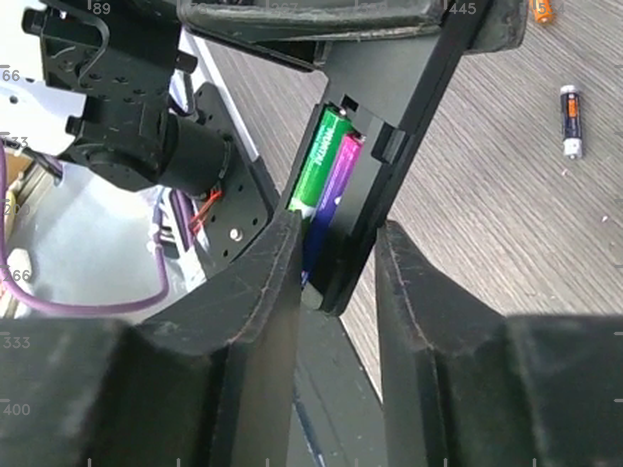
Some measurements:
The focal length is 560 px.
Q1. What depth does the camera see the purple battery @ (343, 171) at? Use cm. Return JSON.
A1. {"value_cm": 13.9}

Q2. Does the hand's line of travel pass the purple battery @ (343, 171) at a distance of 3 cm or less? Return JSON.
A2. {"value": true}

